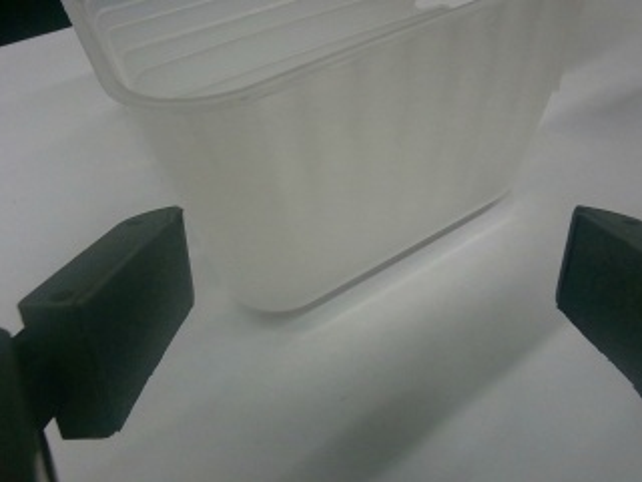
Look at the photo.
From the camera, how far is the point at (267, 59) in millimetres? Approximately 277 mm
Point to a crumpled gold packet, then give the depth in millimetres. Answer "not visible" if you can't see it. not visible
